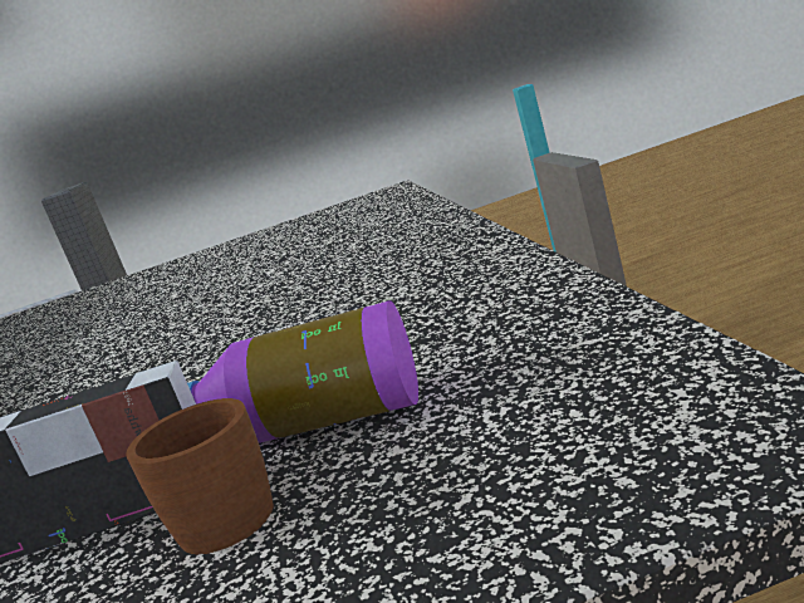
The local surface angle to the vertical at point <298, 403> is 5°.
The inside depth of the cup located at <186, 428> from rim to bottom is 49 millimeters.
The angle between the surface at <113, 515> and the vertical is 0°.
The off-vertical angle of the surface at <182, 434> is 1°.
